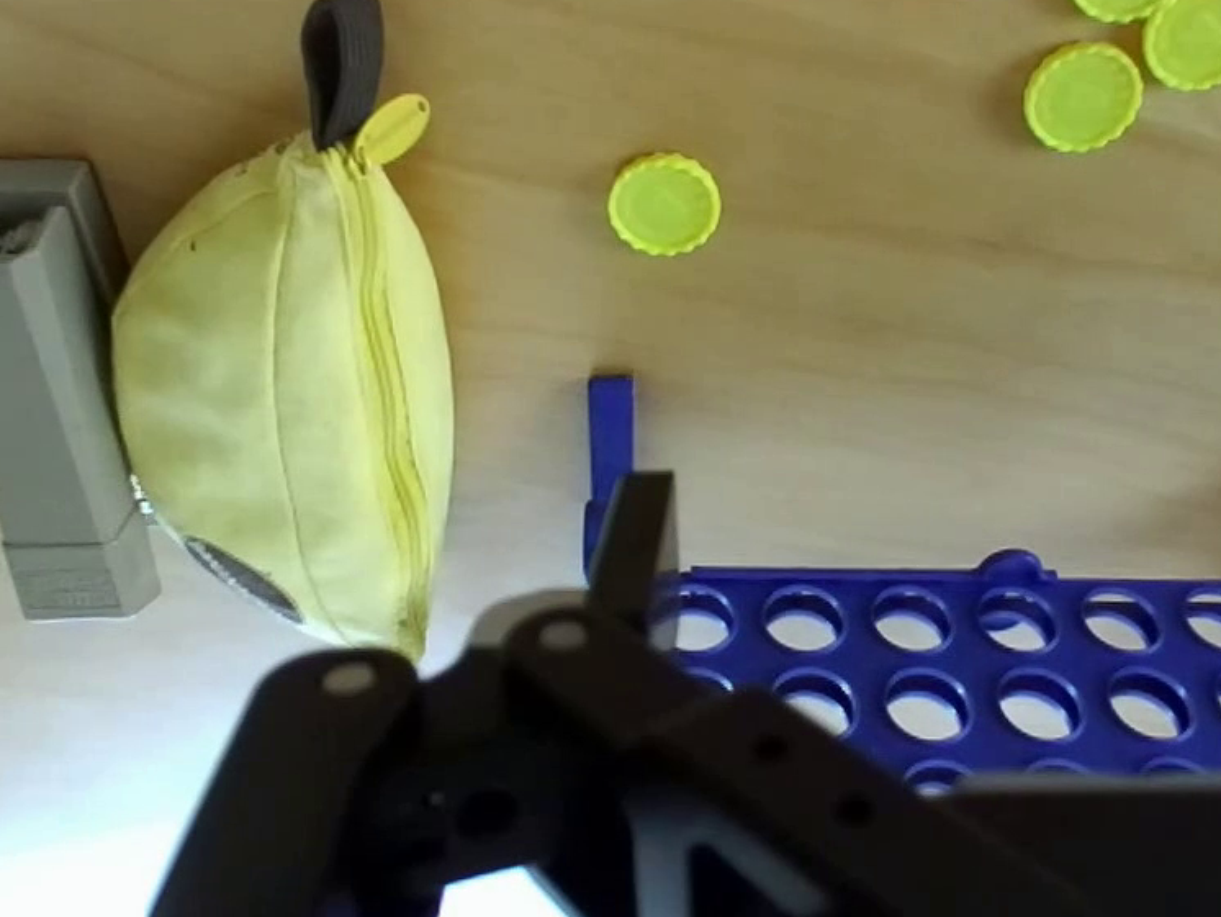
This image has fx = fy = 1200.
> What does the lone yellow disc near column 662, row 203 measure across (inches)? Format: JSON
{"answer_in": 1.3}
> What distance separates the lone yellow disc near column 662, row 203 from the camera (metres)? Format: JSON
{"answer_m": 0.349}
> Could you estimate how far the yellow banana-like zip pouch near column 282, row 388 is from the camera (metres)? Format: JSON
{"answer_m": 0.334}
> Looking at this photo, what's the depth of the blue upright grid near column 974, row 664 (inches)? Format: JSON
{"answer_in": 14.5}
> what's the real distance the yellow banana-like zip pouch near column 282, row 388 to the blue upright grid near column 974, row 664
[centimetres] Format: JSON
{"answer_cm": 21.8}
